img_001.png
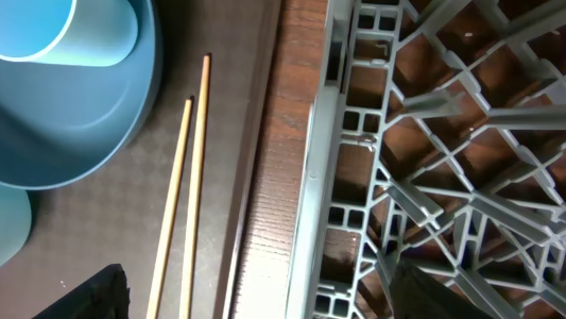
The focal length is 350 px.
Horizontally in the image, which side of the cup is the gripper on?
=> right
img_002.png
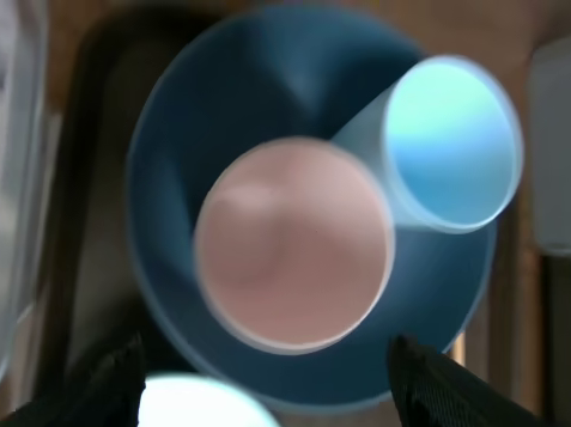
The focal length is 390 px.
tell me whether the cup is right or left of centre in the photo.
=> right
